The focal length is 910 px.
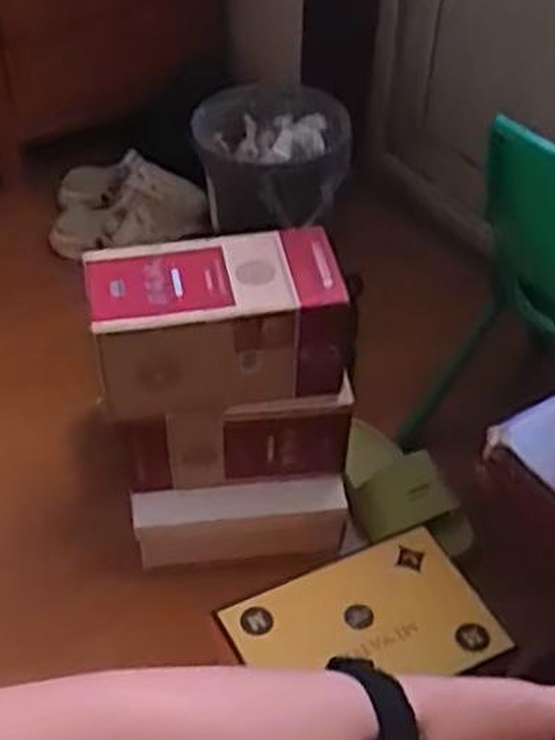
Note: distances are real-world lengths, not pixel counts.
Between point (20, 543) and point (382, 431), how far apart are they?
530 millimetres

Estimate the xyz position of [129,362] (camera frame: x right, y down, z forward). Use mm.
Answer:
(-162, -4, 997)

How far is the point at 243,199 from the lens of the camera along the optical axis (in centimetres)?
142.6

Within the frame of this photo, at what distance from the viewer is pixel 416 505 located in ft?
3.83

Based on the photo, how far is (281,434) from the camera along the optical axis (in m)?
1.09

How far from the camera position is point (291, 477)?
3.717 ft

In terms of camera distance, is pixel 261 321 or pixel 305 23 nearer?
pixel 261 321

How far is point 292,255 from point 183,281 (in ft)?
0.40

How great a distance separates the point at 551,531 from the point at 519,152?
550 millimetres

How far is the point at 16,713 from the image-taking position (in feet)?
0.89

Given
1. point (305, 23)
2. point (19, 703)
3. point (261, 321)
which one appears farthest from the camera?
point (305, 23)

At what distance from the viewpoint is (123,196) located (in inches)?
61.94

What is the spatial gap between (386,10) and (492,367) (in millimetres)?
714

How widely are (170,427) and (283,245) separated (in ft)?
0.79

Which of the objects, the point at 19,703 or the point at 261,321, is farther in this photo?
the point at 261,321

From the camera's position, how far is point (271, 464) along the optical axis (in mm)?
1118

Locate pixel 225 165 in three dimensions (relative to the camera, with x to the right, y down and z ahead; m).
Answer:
(-0.077, -0.280, 1.369)

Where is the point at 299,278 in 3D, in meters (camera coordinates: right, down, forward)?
(0.022, -0.091, 1.004)

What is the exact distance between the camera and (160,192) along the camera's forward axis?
157.9 cm

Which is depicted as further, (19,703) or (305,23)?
(305,23)

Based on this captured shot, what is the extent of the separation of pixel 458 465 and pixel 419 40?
777 mm

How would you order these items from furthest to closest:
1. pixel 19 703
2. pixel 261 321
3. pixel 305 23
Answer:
pixel 305 23, pixel 261 321, pixel 19 703

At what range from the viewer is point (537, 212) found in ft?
3.59
